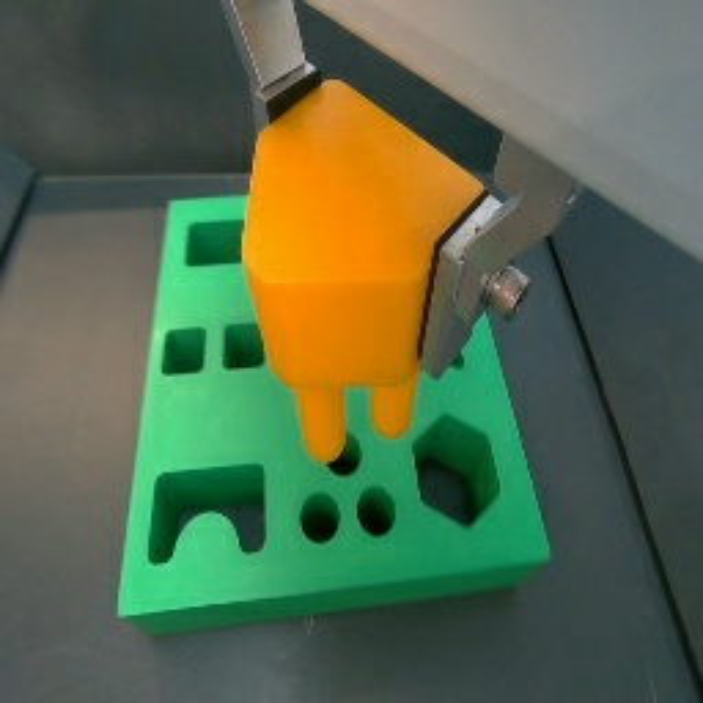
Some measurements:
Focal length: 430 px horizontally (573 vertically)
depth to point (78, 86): 37.7 centimeters
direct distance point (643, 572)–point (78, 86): 52.9 centimeters
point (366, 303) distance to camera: 10.6 centimeters
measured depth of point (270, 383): 27.1 centimeters
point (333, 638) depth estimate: 25.6 centimeters
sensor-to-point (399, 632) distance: 25.9 centimeters
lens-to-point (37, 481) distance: 28.8 centimeters
